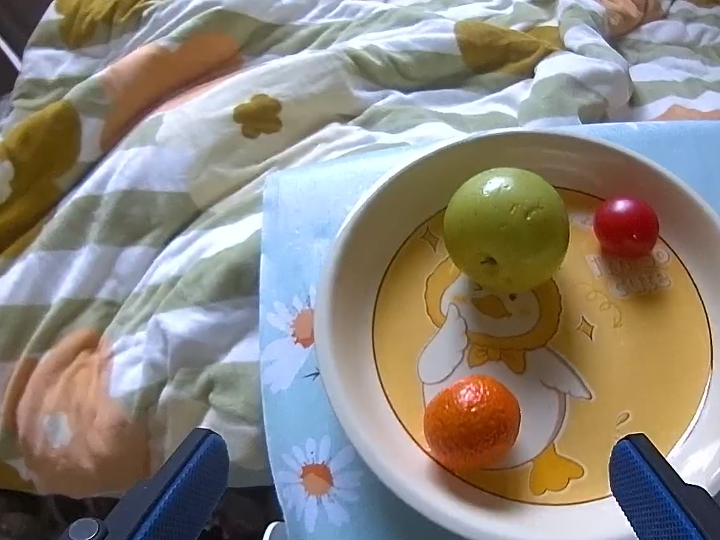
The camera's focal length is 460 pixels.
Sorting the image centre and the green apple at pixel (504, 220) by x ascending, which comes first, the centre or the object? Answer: the centre
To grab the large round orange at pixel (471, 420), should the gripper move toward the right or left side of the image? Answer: right
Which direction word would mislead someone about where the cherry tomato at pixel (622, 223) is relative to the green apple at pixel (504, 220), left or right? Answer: left
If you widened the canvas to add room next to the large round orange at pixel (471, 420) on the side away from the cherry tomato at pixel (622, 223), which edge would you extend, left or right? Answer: left
